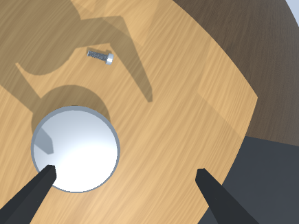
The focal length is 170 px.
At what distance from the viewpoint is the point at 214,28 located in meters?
1.288

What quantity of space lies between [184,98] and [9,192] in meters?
0.253

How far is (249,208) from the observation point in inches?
15.20

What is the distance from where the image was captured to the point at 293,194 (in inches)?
11.81

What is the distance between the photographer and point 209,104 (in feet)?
0.790

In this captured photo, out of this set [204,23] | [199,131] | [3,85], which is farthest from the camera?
[204,23]

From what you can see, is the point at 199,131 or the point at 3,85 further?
the point at 199,131

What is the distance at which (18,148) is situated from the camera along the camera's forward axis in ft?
0.450

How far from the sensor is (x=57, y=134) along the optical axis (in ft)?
0.414

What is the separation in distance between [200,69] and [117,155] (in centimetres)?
16.6

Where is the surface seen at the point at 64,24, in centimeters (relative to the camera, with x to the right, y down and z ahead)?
(-9.2, -10.0, 15.2)

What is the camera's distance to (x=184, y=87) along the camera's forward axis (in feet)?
0.722

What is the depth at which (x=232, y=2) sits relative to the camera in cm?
143.6

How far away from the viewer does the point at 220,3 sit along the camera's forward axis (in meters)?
1.346

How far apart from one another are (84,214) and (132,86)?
6.68 inches

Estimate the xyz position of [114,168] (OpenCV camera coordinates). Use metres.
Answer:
(-0.033, 0.053, 0.150)

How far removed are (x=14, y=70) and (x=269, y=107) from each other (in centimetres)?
231.4

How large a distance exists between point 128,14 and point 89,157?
171 mm

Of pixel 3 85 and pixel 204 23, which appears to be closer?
pixel 3 85

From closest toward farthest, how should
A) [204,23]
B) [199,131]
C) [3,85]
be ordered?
[3,85]
[199,131]
[204,23]

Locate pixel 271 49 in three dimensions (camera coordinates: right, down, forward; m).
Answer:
(1.733, -0.869, 1.812)

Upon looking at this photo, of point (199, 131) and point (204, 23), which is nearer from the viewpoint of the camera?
point (199, 131)

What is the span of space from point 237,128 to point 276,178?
290 millimetres
